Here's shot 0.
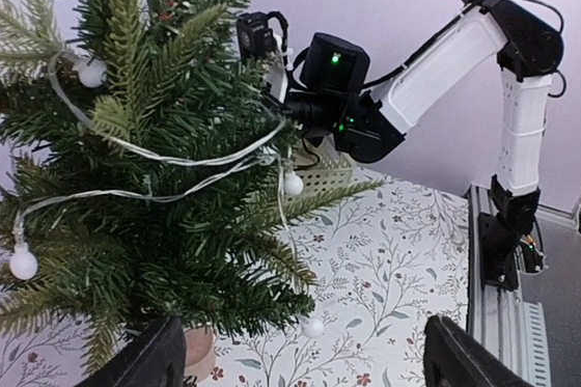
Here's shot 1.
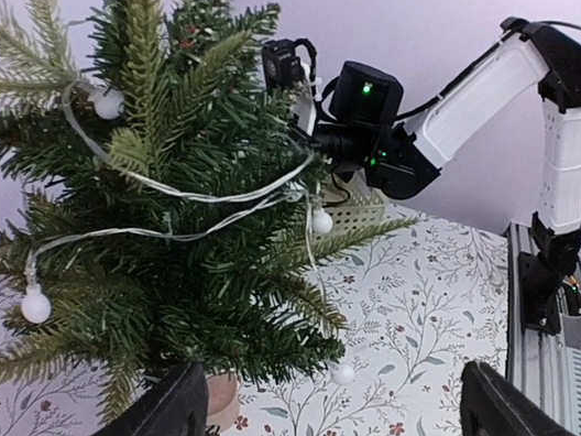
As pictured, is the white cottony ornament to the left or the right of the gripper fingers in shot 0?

left

